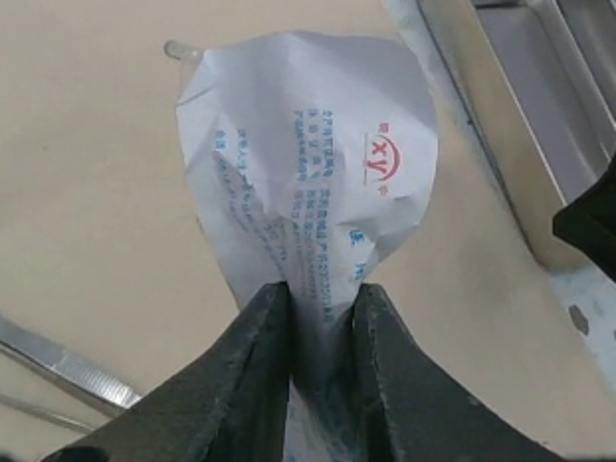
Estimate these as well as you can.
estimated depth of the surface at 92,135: 37.6 centimeters
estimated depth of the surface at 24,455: 32.2 centimeters
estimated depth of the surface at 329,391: 13.6 centimeters
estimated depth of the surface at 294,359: 13.7 centimeters
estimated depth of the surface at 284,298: 13.5 centimeters
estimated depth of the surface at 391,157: 13.3 centimeters
